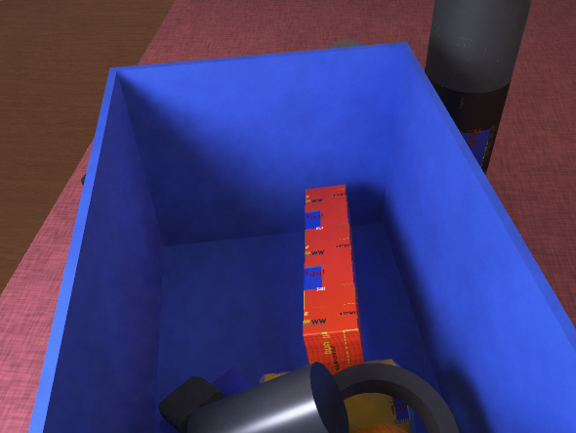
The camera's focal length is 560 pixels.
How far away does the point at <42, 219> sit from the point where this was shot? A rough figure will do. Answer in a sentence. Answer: It's about 200 centimeters away.
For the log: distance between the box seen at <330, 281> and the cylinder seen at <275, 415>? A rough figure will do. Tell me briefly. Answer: Approximately 14 centimeters.
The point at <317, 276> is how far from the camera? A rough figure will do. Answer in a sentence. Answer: I'd say 45 centimeters.
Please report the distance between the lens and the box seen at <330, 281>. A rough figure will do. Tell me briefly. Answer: Close to 44 centimeters.
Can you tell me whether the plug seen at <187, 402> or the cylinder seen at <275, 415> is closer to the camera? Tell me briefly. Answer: The cylinder, it seems.
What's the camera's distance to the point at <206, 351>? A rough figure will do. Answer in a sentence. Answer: It's 53 centimeters away.
